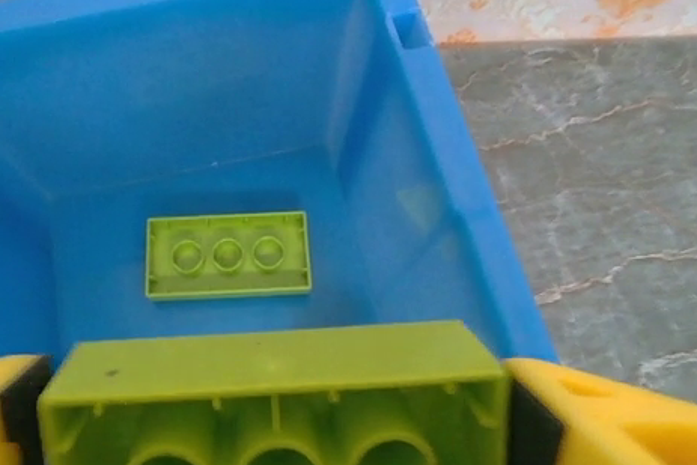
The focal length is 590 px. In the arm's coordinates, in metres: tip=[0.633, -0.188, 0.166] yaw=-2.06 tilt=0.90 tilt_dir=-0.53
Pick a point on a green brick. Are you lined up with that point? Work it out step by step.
Green brick: pixel (356, 425)
Spot straight below the gripper: (271, 386)
Offset right in the picture ≈ 0.011 m
Offset up in the picture ≈ -0.006 m
Picture right, in the arm's axes = (cos(yaw), sin(yaw)) = (cos(-2.06), sin(-2.06)) = (-0.470, -0.883)
Picture up, in the arm's axes = (-sin(yaw), cos(yaw)) = (0.883, -0.470)
Move = offset right · picture right + offset up · picture up = 0.011 · (-0.470, -0.883) + (-0.006) · (0.883, -0.470) = (-0.010, -0.007) m
New position = tip + move = (0.633, -0.188) + (-0.010, -0.007) = (0.623, -0.195) m
Length of the move = √((-0.010)² + (-0.007)²) = 0.012 m
Lined up (within 0.02 m)? 0.012 < 0.02, so yes
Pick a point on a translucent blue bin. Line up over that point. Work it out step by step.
Translucent blue bin: pixel (24, 128)
Spot straight below the gripper: (271, 386)
Offset right in the picture ≈ -0.082 m
Offset up in the picture ≈ 0.091 m
Picture right, in the arm's axes = (cos(yaw), sin(yaw)) = (cos(-2.06), sin(-2.06)) = (-0.470, -0.883)
Picture up, in the arm's axes = (-sin(yaw), cos(yaw)) = (0.883, -0.470)
Move = offset right · picture right + offset up · picture up = -0.082 · (-0.470, -0.883) + 0.091 · (0.883, -0.470) = (0.119, 0.030) m
New position = tip + move = (0.633, -0.188) + (0.119, 0.030) = (0.752, -0.158) m
Length of the move = √(0.119² + 0.030²) = 0.123 m
Lined up before moving (within 0.02 m)? 0.123 ≥ 0.02, so no
